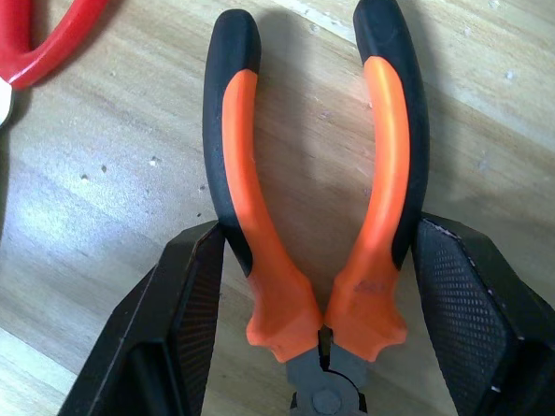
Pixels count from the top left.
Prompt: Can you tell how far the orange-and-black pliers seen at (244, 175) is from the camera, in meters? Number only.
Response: 0.090

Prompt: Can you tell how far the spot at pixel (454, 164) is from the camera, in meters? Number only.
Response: 0.104

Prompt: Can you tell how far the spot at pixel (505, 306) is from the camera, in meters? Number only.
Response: 0.061

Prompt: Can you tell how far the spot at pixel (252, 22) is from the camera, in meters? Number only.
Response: 0.093

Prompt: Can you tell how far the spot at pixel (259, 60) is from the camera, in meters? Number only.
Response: 0.095

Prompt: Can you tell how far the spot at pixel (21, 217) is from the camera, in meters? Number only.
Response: 0.116

